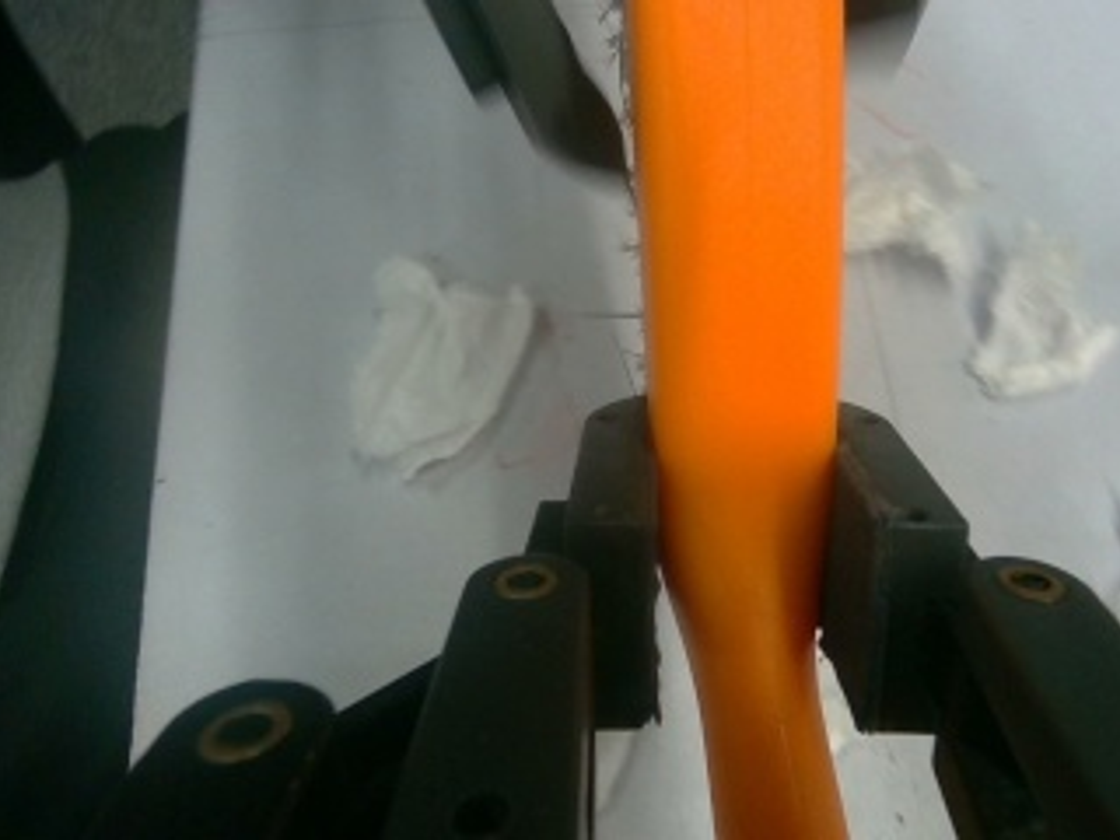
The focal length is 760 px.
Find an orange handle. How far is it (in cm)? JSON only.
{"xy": [740, 113], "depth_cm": 7.7}
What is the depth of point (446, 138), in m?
0.233
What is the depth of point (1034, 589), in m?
0.071
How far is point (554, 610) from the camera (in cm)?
6.7
